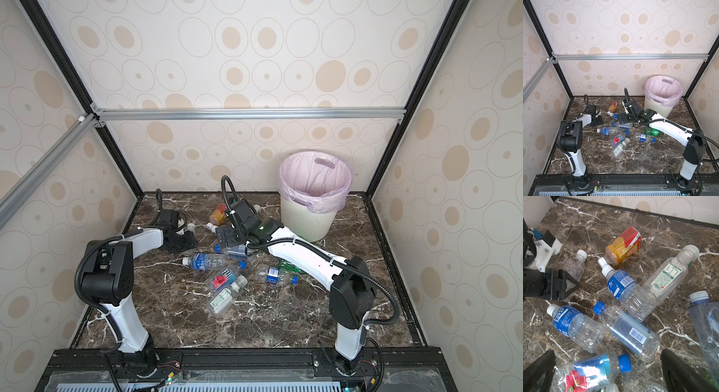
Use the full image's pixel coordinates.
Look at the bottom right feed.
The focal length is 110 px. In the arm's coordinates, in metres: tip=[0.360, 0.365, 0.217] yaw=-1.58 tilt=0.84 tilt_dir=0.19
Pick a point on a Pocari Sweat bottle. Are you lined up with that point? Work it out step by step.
Pocari Sweat bottle: at (577, 326)
Where the gripper would land if it went straight down: (622, 344)
Offset right in the picture ≈ -0.100 m
Offset up in the picture ≈ 0.035 m
Picture right, in the arm's axes = (cos(yaw), sin(yaw)) = (cos(-1.58), sin(-1.58)) = (-0.009, -1.000)
Picture up, in the arm's axes = (-sin(yaw), cos(yaw)) = (1.000, -0.009)
Move = offset right * picture right + offset up * picture up = -0.100 * (-0.009, -1.000) + 0.035 * (1.000, -0.009) = (0.036, 0.100) m
Goal = tip + move = (0.360, 0.365) + (0.036, 0.100) = (0.396, 0.465) m
Length of the move = sqrt(0.036^2 + 0.100^2) = 0.106 m
Lined up (within 0.02 m)? 0.106 >= 0.02, so no
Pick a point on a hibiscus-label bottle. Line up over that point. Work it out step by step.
Hibiscus-label bottle: at (587, 372)
Where the gripper would land if it went straight down: (622, 344)
Offset right in the picture ≈ -0.073 m
Offset up in the picture ≈ -0.050 m
Picture right, in the arm's axes = (cos(yaw), sin(yaw)) = (cos(-1.58), sin(-1.58)) = (-0.009, -1.000)
Picture up, in the arm's axes = (-sin(yaw), cos(yaw)) = (1.000, -0.009)
Move = offset right * picture right + offset up * picture up = -0.073 * (-0.009, -1.000) + (-0.050) * (1.000, -0.009) = (-0.049, 0.073) m
Goal = tip + move = (0.360, 0.365) + (-0.049, 0.073) = (0.311, 0.438) m
Length of the move = sqrt((-0.049)^2 + 0.073^2) = 0.088 m
Lined up before the move (within 0.02 m)? 0.088 >= 0.02, so no
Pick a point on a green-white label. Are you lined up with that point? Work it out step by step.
Green-white label: at (667, 277)
Where the gripper would land if it went straight down: (622, 344)
Offset right in the picture ≈ 0.108 m
Offset up in the picture ≈ 0.130 m
Picture right, in the arm's axes = (cos(yaw), sin(yaw)) = (cos(-1.58), sin(-1.58)) = (-0.009, -1.000)
Picture up, in the arm's axes = (-sin(yaw), cos(yaw)) = (1.000, -0.009)
Move = offset right * picture right + offset up * picture up = 0.108 * (-0.009, -1.000) + 0.130 * (1.000, -0.009) = (0.129, -0.109) m
Goal = tip + move = (0.360, 0.365) + (0.129, -0.109) = (0.489, 0.256) m
Length of the move = sqrt(0.129^2 + (-0.109)^2) = 0.169 m
Lined up (within 0.02 m)? 0.169 >= 0.02, so no
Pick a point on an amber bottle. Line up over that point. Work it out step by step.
Amber bottle: at (622, 246)
Where the gripper would land if it went straight down: (622, 344)
Offset right in the picture ≈ 0.014 m
Offset up in the picture ≈ 0.228 m
Picture right, in the arm's axes = (cos(yaw), sin(yaw)) = (cos(-1.58), sin(-1.58)) = (-0.009, -1.000)
Picture up, in the arm's axes = (-sin(yaw), cos(yaw)) = (1.000, -0.009)
Move = offset right * picture right + offset up * picture up = 0.014 * (-0.009, -1.000) + 0.228 * (1.000, -0.009) = (0.228, -0.016) m
Goal = tip + move = (0.360, 0.365) + (0.228, -0.016) = (0.588, 0.349) m
Length of the move = sqrt(0.228^2 + (-0.016)^2) = 0.229 m
Lined up before the move (within 0.02 m)? 0.229 >= 0.02, so no
